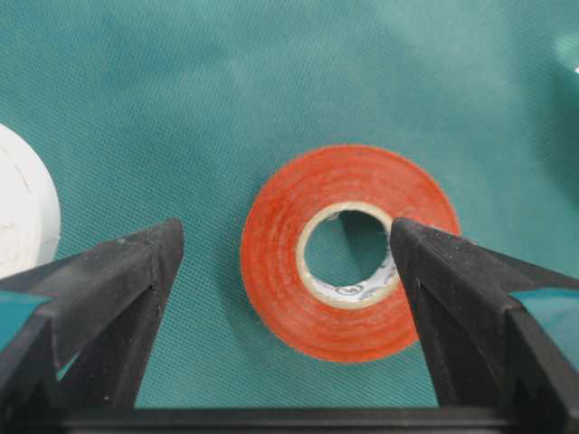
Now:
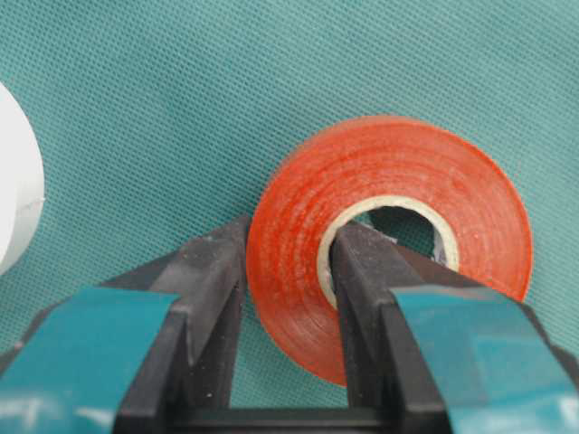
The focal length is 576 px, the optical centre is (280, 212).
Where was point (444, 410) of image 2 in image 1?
on the gripper
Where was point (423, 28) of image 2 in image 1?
[354, 109]
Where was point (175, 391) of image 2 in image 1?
on the gripper
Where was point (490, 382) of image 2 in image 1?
on the gripper
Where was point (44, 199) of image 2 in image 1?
[60, 239]
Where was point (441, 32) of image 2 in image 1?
[368, 112]
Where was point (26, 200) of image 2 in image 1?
[47, 239]
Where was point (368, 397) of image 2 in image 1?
on the gripper
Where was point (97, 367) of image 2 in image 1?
on the gripper
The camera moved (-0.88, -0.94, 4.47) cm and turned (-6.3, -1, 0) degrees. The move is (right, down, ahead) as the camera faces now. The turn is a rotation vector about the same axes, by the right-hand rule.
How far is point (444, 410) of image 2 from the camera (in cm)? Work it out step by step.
In image 1: it moves with the camera, so can't triangulate
Depth ≈ 6.7 cm
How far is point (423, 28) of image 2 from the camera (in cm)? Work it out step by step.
In image 1: (354, 109)
Lens distortion: small
With the camera's turn undone = (354, 109) rotated by (6.3, 1, 0) degrees = (366, 42)
Parallax in x = 366 − 423 = -57 px
Pixels from centre = 366 − 280 = 86 px
Depth = (focal length × move right − pixels from centre × move ahead) / parallax = (576 × (-0.88) − 86 × 4.47) / (-57) = (-506.88 − 384.42) / (-57) = -891.3 / (-57) = 15.6 cm
